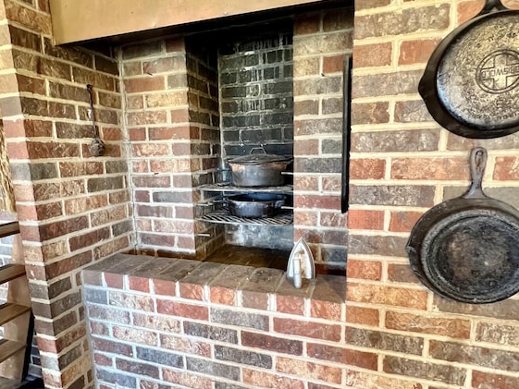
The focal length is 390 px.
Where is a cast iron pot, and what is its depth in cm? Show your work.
Pixel: (258, 169)
Edge pixels: (230, 171), (287, 165)
Size in pixels = √((287 − 230)² + (171 − 165)²) = 57 px
Real size ≈ 22.9 cm
Depth = focal length × real size ÷ size in pixels = 390 × 22.9 ÷ 57 = 156.7 cm
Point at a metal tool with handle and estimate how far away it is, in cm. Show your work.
Pixel: (96, 139)
Edge pixels: (89, 84), (97, 155)
Size in pixels = √((97 − 89)² + (155 − 84)²) = 71 px
Real size ≈ 28.9 cm
Depth = focal length × real size ÷ size in pixels = 390 × 28.9 ÷ 71 = 158.7 cm
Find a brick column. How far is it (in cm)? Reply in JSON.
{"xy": [55, 192], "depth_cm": 142.1}
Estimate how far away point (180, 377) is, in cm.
146.7
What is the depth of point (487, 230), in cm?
103.3
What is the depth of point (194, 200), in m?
1.685
